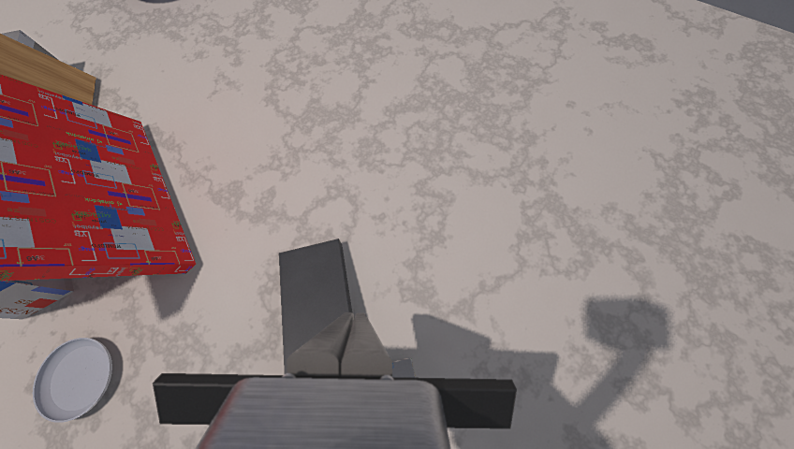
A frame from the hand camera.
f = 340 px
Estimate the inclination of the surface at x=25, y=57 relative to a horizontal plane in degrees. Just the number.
63
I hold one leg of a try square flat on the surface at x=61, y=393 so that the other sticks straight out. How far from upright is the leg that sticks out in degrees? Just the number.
0
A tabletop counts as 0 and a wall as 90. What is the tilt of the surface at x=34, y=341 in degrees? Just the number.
0
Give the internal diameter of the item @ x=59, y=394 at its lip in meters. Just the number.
0.054
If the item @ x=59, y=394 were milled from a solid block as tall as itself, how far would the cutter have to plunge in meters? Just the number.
0.006
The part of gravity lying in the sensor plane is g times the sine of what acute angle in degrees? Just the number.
19
